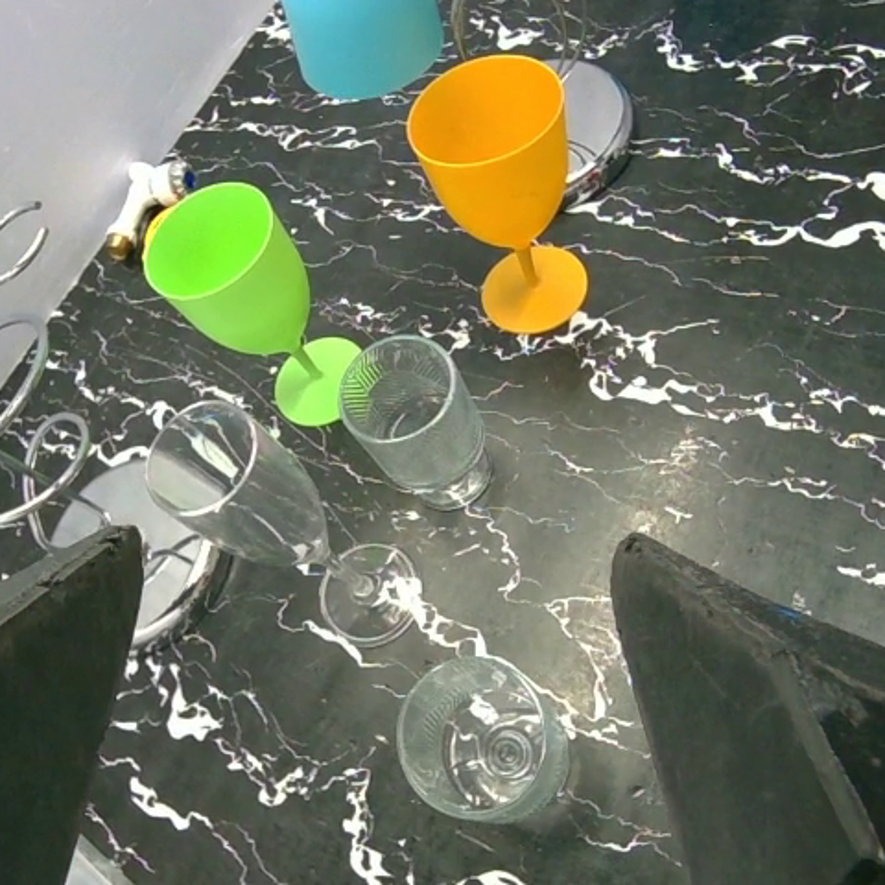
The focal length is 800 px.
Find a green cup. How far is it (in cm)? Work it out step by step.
Position in the image: (251, 281)
Opposite edges: (223, 345), (302, 262)
Size in the image = sqrt((302 - 223)^2 + (345 - 262)^2) = 115 px
Real size ≈ 6.8 cm
Depth = focal length * real size / size in the image = 800 * 6.8 / 115 = 47.3 cm
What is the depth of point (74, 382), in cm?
68.5
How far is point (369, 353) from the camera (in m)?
0.45
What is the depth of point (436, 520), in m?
0.52
